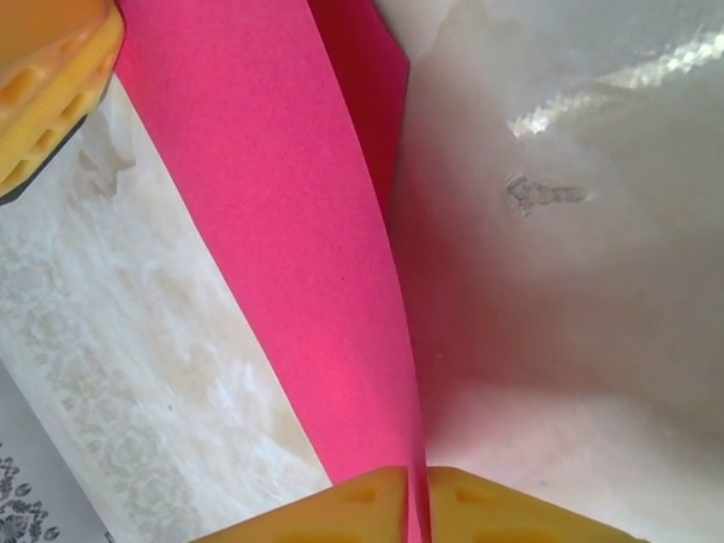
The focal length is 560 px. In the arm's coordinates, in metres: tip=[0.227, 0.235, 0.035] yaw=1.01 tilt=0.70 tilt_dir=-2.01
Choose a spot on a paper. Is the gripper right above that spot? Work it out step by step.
Paper: at (288, 190)
Where the gripper would land: (504, 406)
Error right in the image ≈ -0.055 m
Error up in the image ≈ 0.034 m
Image right, in the arm's axes = (cos(yaw), sin(yaw)) = (cos(1.01), sin(1.01)) = (0.532, 0.847)
Image up, in the arm's axes = (-sin(yaw), cos(yaw)) = (-0.847, 0.532)
Move = error right · image right + error up · image up = -0.055 · (0.532, 0.847) + 0.034 · (-0.847, 0.532) = (-0.058, -0.028) m
New position = tip + move = (0.227, 0.235) + (-0.058, -0.028) = (0.169, 0.207) m
Length of the move = √((-0.058)² + (-0.028)²) = 0.064 m
Lined up (within 0.02 m)? 0.064 ≥ 0.02, so no
